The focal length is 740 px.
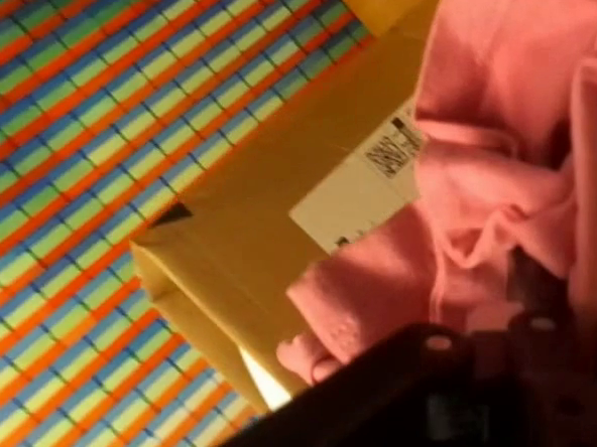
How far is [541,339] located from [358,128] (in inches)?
14.57

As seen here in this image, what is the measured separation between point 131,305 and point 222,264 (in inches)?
18.29

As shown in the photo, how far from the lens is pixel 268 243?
452mm

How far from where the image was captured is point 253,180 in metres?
0.46

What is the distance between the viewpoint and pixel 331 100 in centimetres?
48.4

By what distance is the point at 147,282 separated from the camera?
569mm

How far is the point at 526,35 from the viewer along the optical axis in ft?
0.58

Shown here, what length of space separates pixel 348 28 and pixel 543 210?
85.3 centimetres

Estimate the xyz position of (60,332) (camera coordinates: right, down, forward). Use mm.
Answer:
(-254, 118, 866)

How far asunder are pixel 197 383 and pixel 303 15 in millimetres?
473

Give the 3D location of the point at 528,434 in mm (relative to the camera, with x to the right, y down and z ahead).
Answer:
(29, 27, 91)

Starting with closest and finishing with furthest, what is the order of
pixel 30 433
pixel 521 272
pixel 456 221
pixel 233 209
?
pixel 521 272, pixel 456 221, pixel 233 209, pixel 30 433

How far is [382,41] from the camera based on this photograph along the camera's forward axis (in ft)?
1.66

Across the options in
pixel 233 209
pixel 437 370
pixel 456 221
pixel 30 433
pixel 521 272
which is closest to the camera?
pixel 437 370

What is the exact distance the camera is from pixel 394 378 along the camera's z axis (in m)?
0.11

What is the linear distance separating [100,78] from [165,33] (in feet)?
0.30

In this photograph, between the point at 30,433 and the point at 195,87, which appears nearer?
the point at 30,433

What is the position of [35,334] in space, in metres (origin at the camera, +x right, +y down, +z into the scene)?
(-0.276, 0.119, 0.860)

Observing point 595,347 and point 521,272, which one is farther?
point 521,272

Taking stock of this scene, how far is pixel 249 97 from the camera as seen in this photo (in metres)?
0.93

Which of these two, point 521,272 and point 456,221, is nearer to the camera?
point 521,272

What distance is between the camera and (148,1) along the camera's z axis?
0.92 m

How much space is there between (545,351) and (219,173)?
14.23 inches
